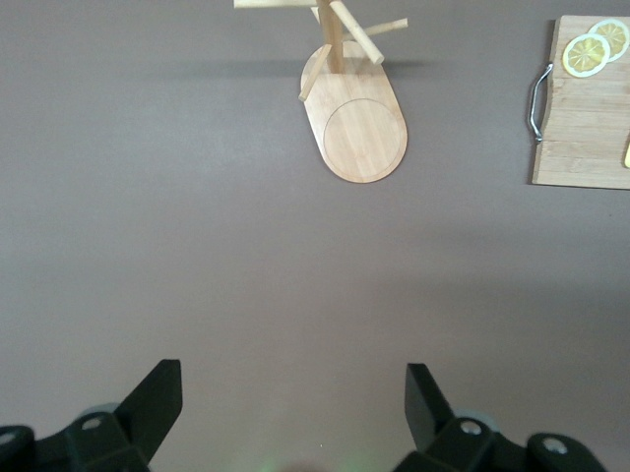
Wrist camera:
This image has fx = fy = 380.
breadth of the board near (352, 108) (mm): 134
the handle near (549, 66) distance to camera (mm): 555
